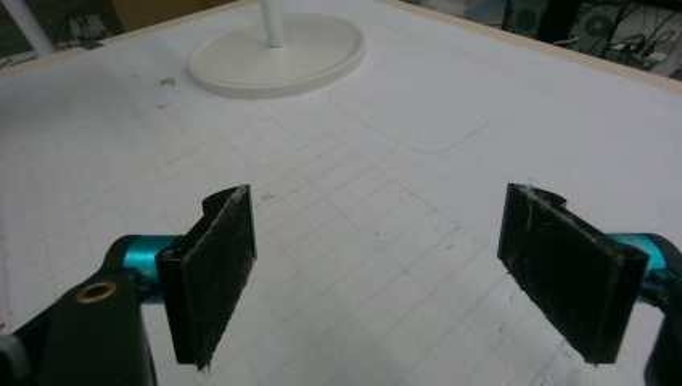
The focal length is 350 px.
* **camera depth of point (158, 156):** 289 mm.
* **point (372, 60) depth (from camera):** 387 mm.
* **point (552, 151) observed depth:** 256 mm.
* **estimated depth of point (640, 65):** 1515 mm.
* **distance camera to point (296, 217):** 231 mm.
